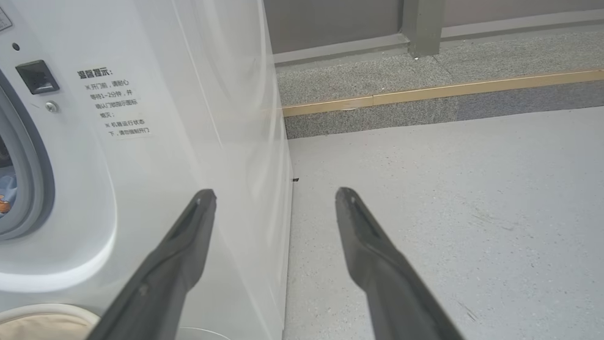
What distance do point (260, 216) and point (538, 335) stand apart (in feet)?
1.457

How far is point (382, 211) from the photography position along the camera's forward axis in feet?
2.232

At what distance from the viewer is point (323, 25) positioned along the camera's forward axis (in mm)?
1040

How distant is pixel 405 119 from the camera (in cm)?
91.2

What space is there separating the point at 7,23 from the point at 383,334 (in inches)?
10.28

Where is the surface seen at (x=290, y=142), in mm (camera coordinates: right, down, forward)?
(-37, -85, 934)

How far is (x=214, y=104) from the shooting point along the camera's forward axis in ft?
0.830

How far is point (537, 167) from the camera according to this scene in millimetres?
726

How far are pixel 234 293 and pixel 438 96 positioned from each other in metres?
0.784

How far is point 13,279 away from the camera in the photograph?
0.349 metres

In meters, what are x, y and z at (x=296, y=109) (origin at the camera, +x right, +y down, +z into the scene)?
(-0.017, -0.182, 0.892)

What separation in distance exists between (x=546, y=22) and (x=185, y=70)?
126.7 centimetres

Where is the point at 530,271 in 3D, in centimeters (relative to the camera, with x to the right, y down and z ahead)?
(38.7, 17.1, 54.0)

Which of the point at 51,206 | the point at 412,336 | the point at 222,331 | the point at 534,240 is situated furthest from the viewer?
the point at 534,240

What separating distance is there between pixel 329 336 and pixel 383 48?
92.1cm

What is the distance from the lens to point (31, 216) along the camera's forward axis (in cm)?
28.3

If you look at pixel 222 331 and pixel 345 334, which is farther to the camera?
pixel 345 334

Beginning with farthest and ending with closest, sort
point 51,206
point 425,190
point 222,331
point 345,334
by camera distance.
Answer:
1. point 425,190
2. point 345,334
3. point 222,331
4. point 51,206

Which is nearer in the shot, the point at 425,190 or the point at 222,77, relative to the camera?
the point at 222,77

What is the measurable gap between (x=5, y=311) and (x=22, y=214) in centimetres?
18.7

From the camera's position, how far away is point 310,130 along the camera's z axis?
3.074 ft

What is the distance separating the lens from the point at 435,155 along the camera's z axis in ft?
2.642

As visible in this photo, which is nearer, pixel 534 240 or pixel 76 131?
pixel 76 131
